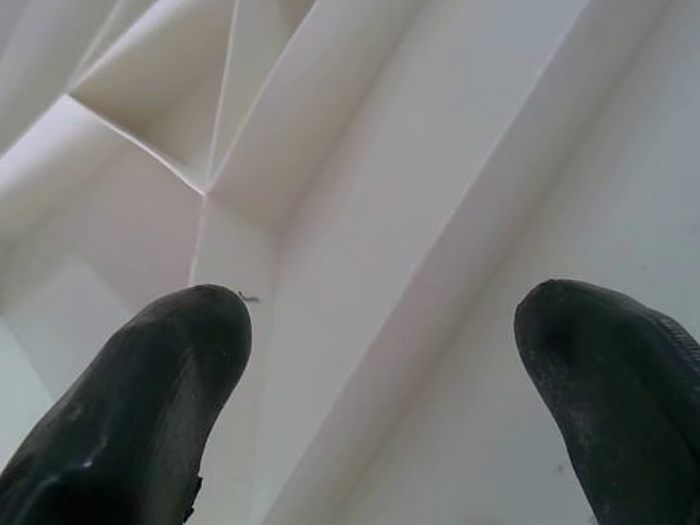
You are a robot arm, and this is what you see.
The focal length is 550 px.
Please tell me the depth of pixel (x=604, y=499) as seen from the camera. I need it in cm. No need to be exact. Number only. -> 8
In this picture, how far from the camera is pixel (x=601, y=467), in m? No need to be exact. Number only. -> 0.08
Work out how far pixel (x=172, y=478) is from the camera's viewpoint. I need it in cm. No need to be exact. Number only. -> 7
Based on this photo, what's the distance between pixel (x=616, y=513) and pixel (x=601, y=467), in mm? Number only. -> 6
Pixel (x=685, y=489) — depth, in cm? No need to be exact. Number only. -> 6
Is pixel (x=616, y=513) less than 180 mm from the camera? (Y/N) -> Y
